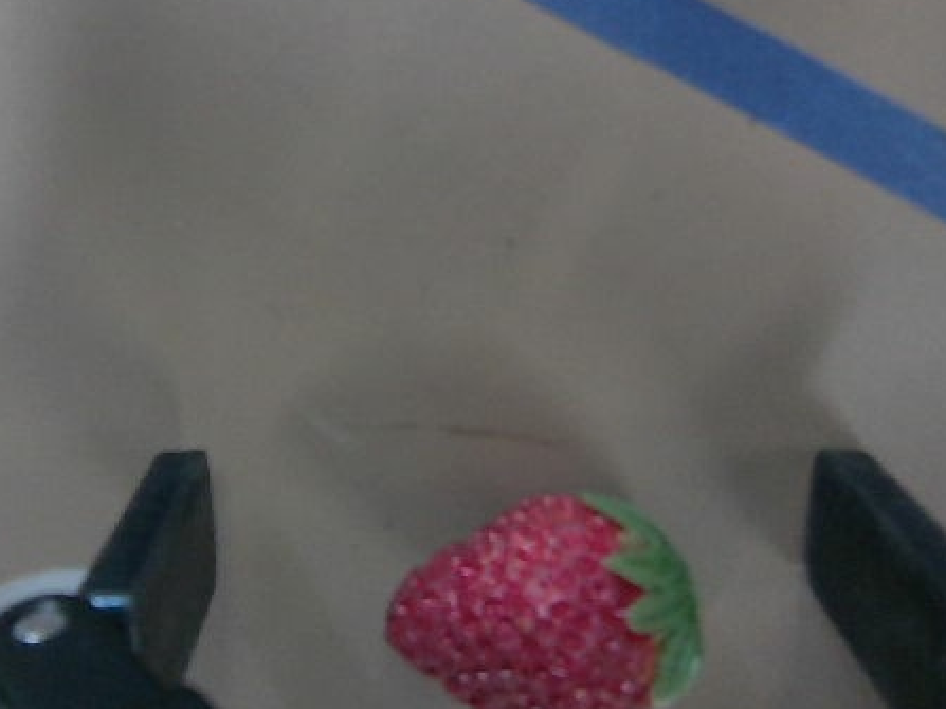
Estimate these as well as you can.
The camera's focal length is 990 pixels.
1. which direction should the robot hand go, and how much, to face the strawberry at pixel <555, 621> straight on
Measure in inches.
right 0.2, then down 0.1
